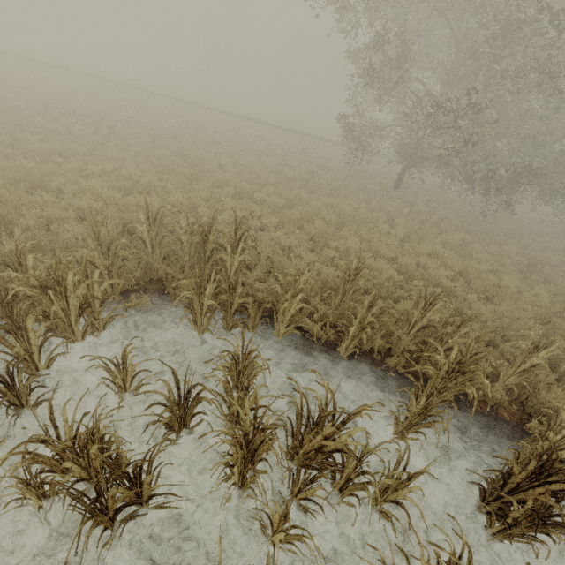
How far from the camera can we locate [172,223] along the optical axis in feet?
28.0

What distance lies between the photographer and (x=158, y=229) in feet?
19.1

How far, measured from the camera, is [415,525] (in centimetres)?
384

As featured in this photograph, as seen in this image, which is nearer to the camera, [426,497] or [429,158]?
[426,497]

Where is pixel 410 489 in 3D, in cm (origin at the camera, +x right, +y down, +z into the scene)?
(141, 229, 313)

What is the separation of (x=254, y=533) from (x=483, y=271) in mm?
10757

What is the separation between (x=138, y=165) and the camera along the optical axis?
11.1 meters

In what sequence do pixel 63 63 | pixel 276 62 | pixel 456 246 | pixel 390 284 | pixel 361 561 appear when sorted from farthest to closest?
pixel 276 62 → pixel 63 63 → pixel 456 246 → pixel 390 284 → pixel 361 561

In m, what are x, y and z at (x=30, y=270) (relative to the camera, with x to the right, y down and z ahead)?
(-3.62, -0.17, 4.06)

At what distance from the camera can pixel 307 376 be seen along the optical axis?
5.27 m

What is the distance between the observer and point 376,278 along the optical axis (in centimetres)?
775

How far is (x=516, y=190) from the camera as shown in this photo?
14.5 meters

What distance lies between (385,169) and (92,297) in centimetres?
2718

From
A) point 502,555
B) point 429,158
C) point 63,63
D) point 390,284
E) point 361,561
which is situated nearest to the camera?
point 361,561

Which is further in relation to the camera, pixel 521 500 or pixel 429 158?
pixel 429 158

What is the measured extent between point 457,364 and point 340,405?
201 centimetres

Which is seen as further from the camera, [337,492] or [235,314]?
[235,314]

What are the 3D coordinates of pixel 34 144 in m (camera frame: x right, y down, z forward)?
(-8.53, -4.76, 9.73)

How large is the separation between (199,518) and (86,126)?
641 inches

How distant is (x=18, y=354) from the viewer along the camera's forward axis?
12.2ft

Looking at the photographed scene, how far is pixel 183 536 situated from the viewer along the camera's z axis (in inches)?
132
